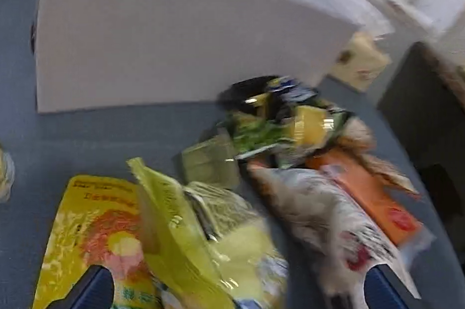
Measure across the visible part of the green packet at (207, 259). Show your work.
Real span: about 5.6 cm
Edge pixels: (158, 279), (270, 236)
Span in pixels = sqrt((270 - 158)^2 + (279 - 236)^2) = 120 px
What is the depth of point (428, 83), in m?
0.776
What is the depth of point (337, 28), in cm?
25.8
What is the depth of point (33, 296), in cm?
12.8
